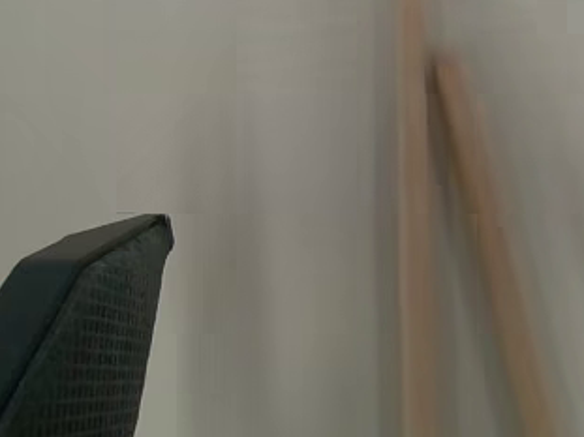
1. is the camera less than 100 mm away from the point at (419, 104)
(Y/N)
N
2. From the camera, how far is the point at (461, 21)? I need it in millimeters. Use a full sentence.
Seen from the camera, the point at (461, 21) lies at a depth of 202 mm.
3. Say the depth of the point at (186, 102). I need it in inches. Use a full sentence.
In this image, the depth of the point at (186, 102) is roughly 7.4 in.
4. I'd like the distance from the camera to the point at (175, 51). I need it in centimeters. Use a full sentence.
The point at (175, 51) lies at roughly 19.3 cm from the camera.
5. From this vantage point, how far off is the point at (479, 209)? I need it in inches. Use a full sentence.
From where the picture was taken, the point at (479, 209) is about 7.2 in away.
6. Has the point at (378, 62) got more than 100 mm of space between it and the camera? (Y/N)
Y
